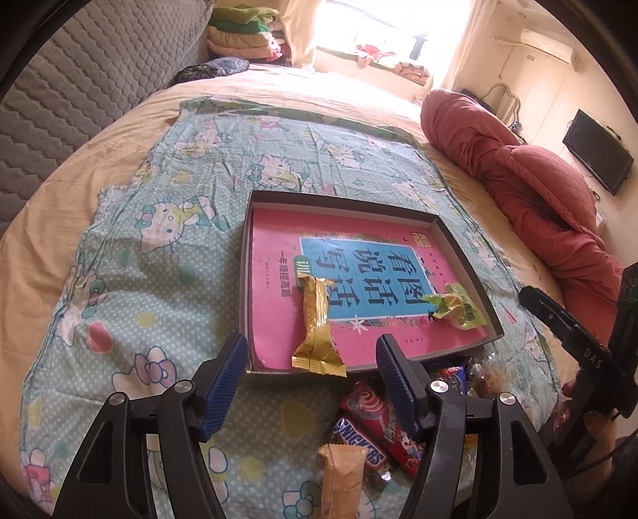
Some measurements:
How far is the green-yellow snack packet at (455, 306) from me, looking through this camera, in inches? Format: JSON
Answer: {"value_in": 9.8}
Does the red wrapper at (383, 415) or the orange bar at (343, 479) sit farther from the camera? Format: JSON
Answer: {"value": "red wrapper"}
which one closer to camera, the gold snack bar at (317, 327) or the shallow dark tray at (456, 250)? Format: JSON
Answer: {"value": "gold snack bar"}
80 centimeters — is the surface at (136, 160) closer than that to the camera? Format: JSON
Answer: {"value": true}
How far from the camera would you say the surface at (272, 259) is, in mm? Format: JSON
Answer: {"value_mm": 266}
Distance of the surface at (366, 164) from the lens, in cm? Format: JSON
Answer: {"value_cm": 48.3}
